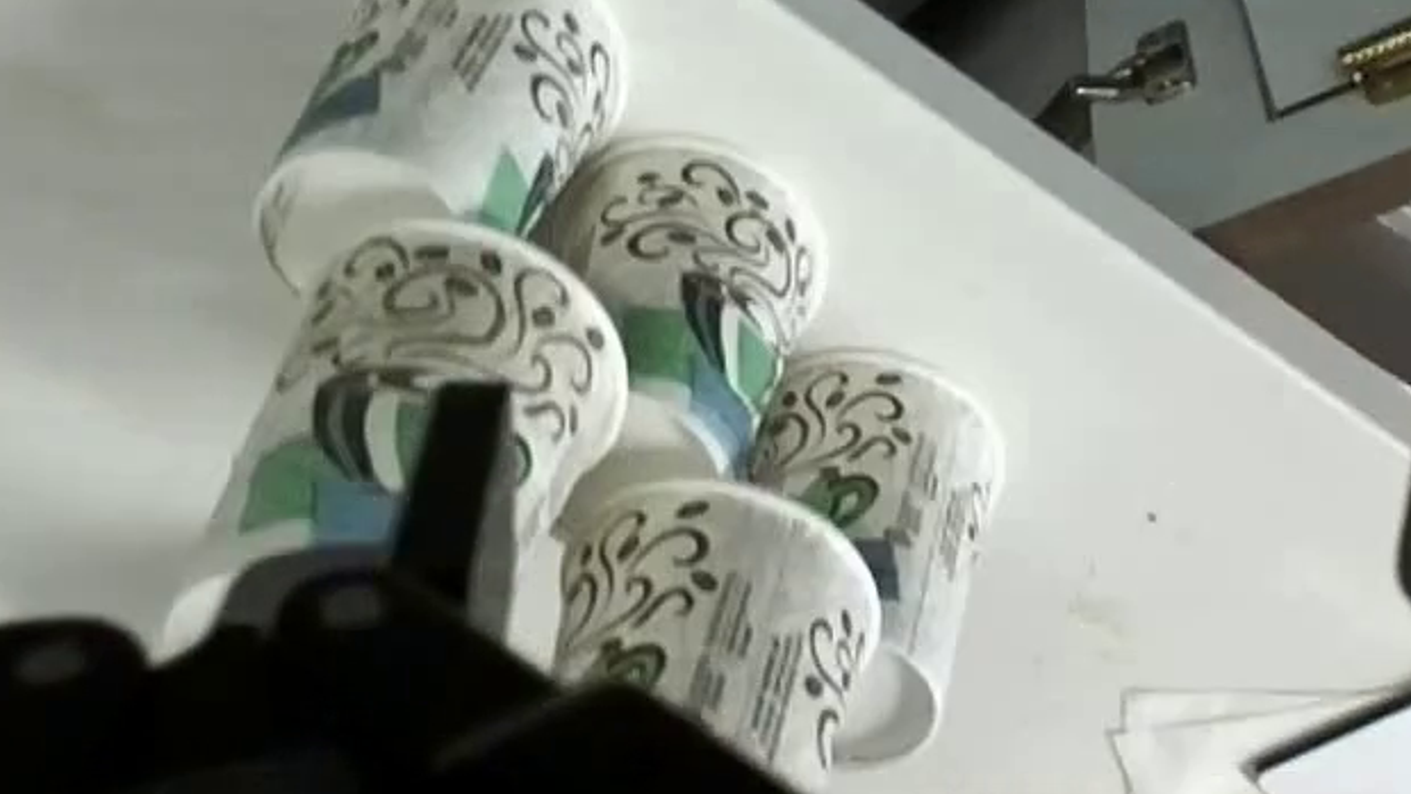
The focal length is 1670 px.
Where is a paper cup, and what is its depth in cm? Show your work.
Pixel: (713, 597)
Opposite edges: (572, 541), (857, 673)
Size in the image = √((857 − 572)² + (673 − 541)²) = 314 px
Real size ≈ 8.2 cm
Depth = focal length × real size ÷ size in the image = 1670 × 8.2 ÷ 314 = 43.6 cm
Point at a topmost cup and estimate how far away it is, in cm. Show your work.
Pixel: (472, 92)
Opposite edges: (323, 72), (554, 189)
Size in the image = √((554 − 323)² + (189 − 72)²) = 259 px
Real size ≈ 6.8 cm
Depth = focal length × real size ÷ size in the image = 1670 × 6.8 ÷ 259 = 43.8 cm
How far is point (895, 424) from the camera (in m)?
0.521
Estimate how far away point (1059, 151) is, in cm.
52.3
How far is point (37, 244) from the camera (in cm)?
58.3
